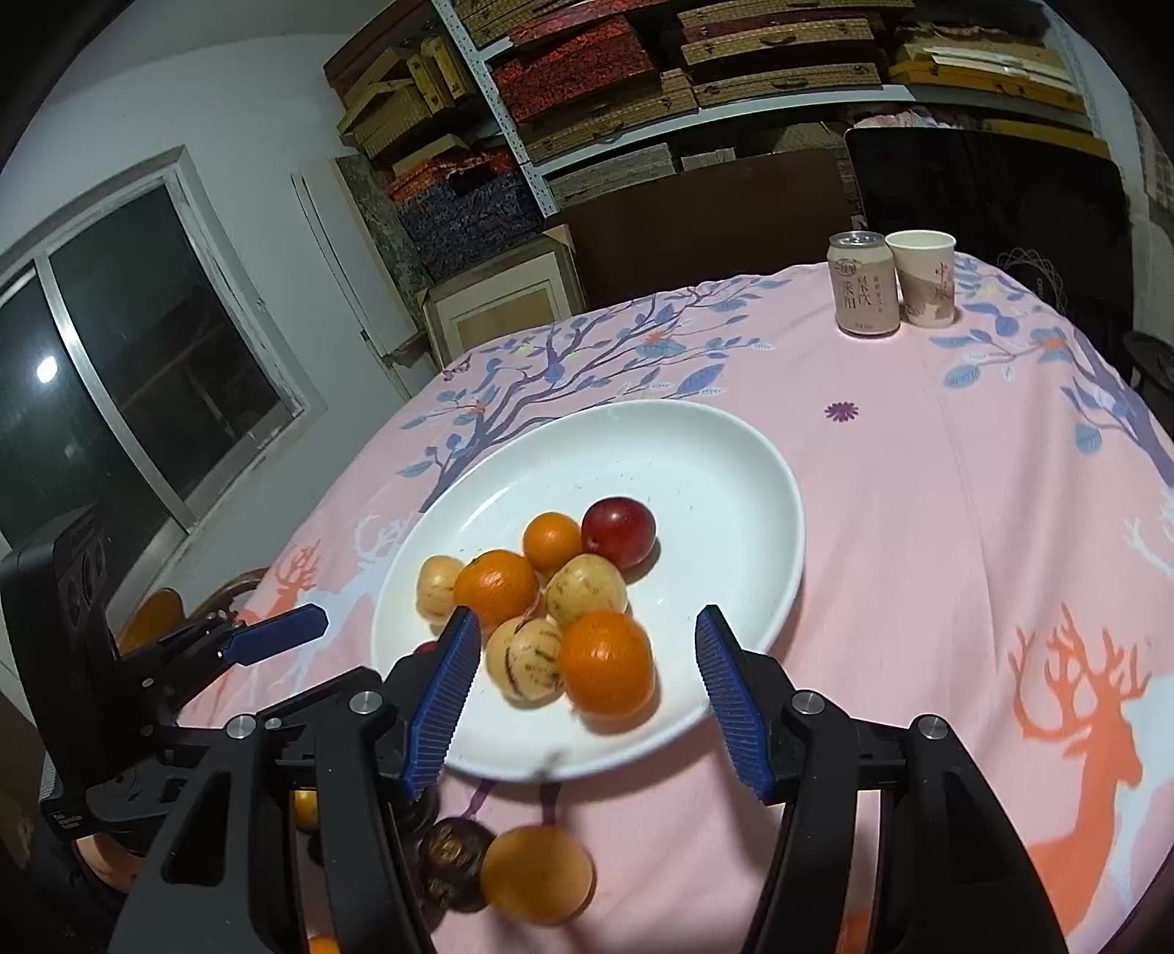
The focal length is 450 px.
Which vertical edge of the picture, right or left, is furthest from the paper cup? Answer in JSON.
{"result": "left"}
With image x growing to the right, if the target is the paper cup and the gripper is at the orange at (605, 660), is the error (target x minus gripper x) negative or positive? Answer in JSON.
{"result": "positive"}
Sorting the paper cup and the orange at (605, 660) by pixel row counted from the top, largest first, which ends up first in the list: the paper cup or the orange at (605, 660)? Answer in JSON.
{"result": "the orange"}
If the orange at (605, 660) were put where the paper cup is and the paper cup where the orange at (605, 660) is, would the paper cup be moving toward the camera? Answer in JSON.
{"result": "yes"}
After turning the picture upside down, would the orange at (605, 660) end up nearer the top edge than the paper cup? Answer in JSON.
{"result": "yes"}
